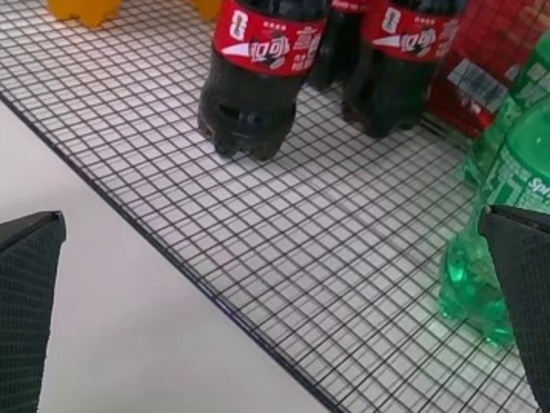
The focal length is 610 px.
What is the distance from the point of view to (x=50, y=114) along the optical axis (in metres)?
0.366

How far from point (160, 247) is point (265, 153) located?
0.107 meters

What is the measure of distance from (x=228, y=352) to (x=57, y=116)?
191 millimetres

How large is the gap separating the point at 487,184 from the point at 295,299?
0.106m

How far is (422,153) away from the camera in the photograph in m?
0.456

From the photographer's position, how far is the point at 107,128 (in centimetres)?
37.2

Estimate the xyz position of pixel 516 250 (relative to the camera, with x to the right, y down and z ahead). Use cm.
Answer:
(3.5, 0.6, 9.3)

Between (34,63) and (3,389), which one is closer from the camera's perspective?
(3,389)

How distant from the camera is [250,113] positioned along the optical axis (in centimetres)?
36.0

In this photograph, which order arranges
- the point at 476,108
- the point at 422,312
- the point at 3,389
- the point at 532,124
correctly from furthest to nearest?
the point at 476,108, the point at 422,312, the point at 532,124, the point at 3,389

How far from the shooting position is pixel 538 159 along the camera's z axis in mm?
266

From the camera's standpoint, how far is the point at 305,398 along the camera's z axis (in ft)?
0.879

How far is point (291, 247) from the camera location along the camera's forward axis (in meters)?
0.340

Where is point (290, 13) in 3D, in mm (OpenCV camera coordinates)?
(8, -103, 323)

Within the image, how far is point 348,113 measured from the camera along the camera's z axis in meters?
0.453

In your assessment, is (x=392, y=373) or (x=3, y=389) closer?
(x=3, y=389)

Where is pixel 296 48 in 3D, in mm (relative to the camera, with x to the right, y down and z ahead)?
(12, -87, 337)

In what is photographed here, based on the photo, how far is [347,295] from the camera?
1.066 feet

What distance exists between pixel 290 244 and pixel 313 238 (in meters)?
0.015

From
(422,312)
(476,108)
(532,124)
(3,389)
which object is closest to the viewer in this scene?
(3,389)

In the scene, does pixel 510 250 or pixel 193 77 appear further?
pixel 193 77

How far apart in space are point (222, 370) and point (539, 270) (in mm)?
198

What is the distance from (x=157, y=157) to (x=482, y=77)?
27.4cm
